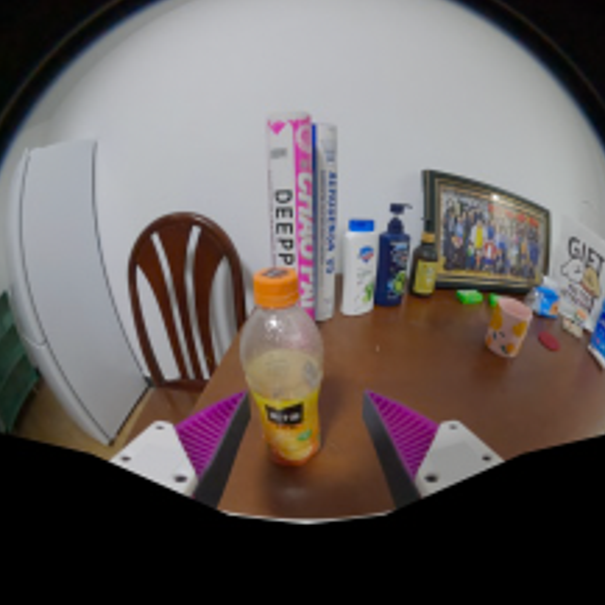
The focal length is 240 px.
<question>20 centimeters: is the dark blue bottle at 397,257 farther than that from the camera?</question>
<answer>Yep.</answer>
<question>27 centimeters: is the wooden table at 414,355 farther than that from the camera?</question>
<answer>Yep.</answer>
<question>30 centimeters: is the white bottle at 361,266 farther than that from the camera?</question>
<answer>Yep.</answer>
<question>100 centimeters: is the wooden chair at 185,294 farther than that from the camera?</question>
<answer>Nope.</answer>
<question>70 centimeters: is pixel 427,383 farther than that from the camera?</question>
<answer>Nope.</answer>
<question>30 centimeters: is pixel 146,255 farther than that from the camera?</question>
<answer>Yep.</answer>
